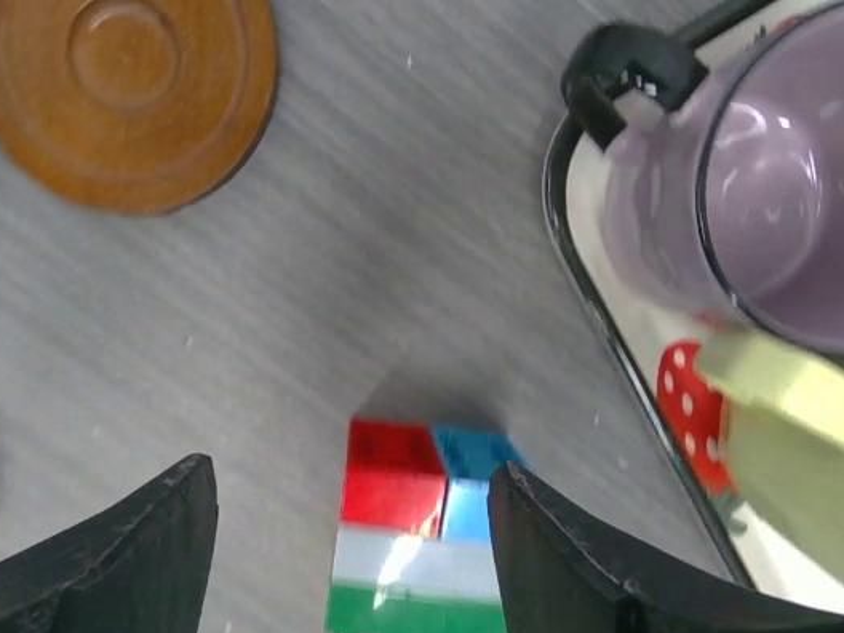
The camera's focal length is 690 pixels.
Euclidean distance to the mauve cup from fingertips - 22.1 centimetres.
the strawberry-print tray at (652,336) observed depth - 26.4 centimetres.
L/R of the strawberry-print tray w.r.t. gripper - Right.
